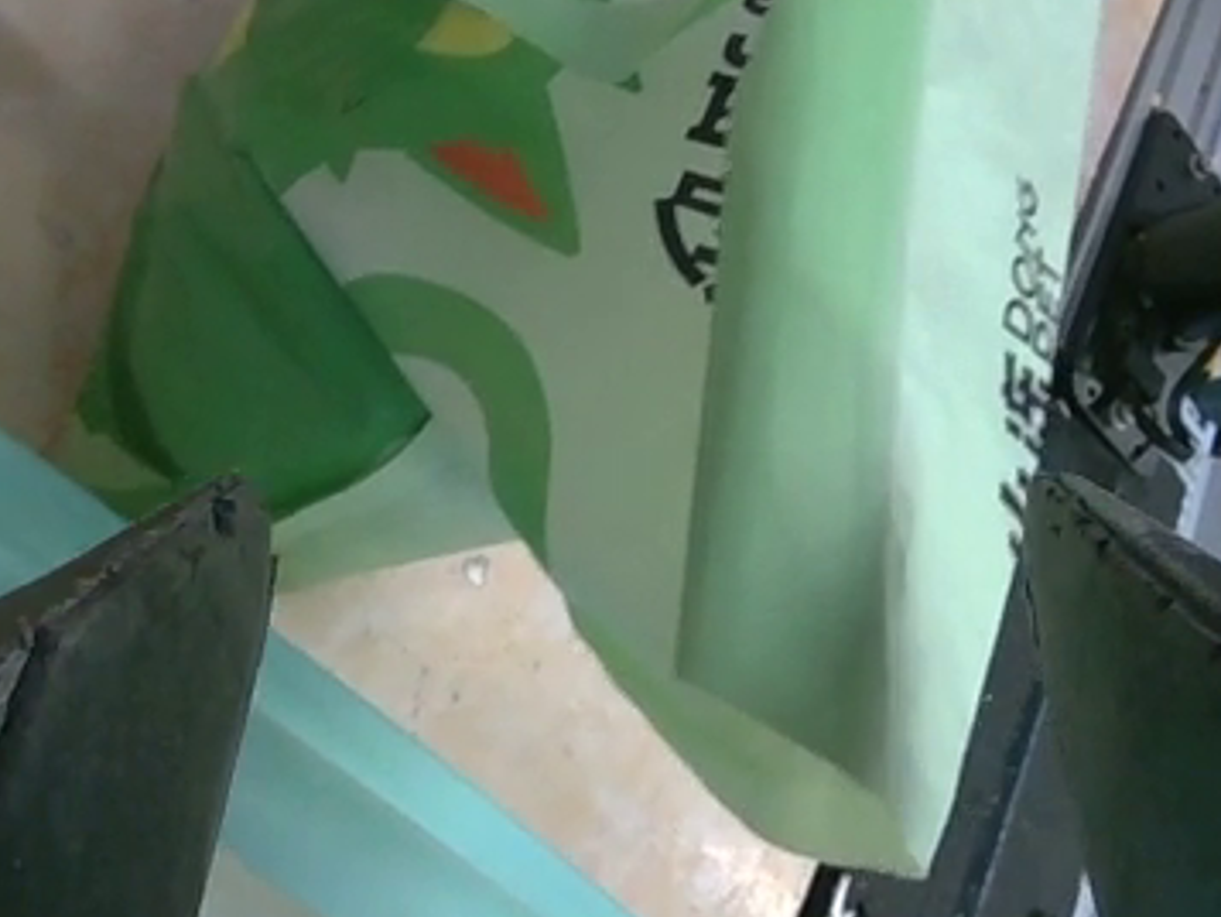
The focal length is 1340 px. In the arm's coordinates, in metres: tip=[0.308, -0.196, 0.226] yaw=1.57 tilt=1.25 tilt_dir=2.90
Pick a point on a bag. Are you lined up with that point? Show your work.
Bag: at (884, 63)
Going straight down, the gripper lands at: (648, 512)
Error right in the picture ≈ 0.019 m
Error up in the picture ≈ 0.053 m
Picture right, in the arm's axes = (cos(yaw), sin(yaw)) = (cos(1.57), sin(1.57)) = (0.001, 1.000)
Picture up, in the arm's axes = (-sin(yaw), cos(yaw)) = (-1.000, 0.001)
Move = error right × picture right + error up × picture up = 0.019 × (0.001, 1.000) + 0.053 × (-1.000, 0.001) = (-0.053, 0.019) m
New position = tip + move = (0.308, -0.196) + (-0.053, 0.019) = (0.255, -0.177) m
Length of the move = √((-0.053)² + 0.019²) = 0.056 m
Lined up (within 0.02 m)? 0.056 ≥ 0.02, so no
